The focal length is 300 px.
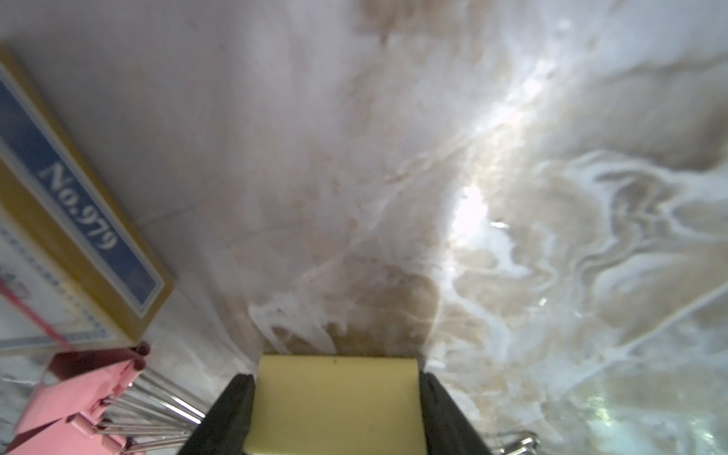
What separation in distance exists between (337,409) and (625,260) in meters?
0.08

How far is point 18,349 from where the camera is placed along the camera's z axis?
0.224 ft

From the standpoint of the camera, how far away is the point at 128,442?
0.467ft

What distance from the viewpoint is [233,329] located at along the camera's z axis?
9.2cm

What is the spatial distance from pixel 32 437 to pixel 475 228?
18.2 centimetres

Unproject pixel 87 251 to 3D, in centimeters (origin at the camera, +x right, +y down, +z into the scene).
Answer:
(-5.6, 0.4, 5.6)

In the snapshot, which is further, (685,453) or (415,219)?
(685,453)

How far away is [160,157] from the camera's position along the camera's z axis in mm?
60

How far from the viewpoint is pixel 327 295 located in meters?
0.08

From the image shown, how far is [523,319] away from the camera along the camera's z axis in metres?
0.09

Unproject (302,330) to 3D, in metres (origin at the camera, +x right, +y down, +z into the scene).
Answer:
(-0.019, 0.029, 0.091)

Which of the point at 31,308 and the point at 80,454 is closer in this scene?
the point at 31,308

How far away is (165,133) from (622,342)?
0.12m

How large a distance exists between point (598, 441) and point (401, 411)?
0.09 metres

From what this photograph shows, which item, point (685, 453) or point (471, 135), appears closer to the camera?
point (471, 135)

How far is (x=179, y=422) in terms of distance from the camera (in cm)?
13.0

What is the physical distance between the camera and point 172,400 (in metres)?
0.12

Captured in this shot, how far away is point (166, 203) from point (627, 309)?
4.55 inches

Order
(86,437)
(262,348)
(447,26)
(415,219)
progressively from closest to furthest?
(447,26)
(415,219)
(262,348)
(86,437)

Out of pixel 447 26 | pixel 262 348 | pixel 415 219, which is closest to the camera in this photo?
pixel 447 26

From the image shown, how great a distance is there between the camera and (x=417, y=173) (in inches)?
2.45

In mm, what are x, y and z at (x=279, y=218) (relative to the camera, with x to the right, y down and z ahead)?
(-20, -2, 69)
